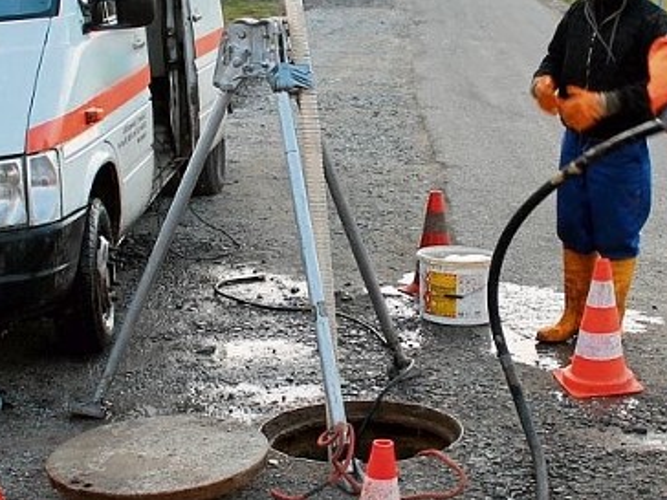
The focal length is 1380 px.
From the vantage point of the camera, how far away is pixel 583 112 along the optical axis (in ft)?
20.1

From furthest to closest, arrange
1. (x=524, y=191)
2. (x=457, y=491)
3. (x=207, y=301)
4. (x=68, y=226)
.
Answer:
1. (x=524, y=191)
2. (x=207, y=301)
3. (x=68, y=226)
4. (x=457, y=491)

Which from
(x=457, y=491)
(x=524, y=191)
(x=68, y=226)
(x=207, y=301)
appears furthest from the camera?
(x=524, y=191)

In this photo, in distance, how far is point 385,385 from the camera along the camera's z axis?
20.2 feet

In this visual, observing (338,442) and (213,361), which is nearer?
(338,442)

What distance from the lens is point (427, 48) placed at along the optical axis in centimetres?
2214

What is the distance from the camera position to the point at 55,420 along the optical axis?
5.80 m

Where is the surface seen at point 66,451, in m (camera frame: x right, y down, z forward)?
(-0.97, 0.74, 5.12)

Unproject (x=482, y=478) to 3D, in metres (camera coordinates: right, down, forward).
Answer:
(0.56, 0.86, 5.13)

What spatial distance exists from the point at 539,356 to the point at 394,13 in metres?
23.0

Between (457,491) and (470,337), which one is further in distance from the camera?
(470,337)

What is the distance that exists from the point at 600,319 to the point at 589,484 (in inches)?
46.1

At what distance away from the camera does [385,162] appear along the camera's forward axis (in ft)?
39.6

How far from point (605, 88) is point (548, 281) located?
2.12 meters

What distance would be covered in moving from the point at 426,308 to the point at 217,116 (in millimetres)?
1820

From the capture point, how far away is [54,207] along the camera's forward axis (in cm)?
583

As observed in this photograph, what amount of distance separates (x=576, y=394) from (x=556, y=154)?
7.01 m

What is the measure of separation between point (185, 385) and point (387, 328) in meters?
0.95

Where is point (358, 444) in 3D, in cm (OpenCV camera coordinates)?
(11, 83, 590)

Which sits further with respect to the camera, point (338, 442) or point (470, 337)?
point (470, 337)

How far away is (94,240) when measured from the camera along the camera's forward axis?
6278 millimetres

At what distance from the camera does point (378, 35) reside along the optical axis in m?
24.2

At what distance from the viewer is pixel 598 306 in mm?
6116
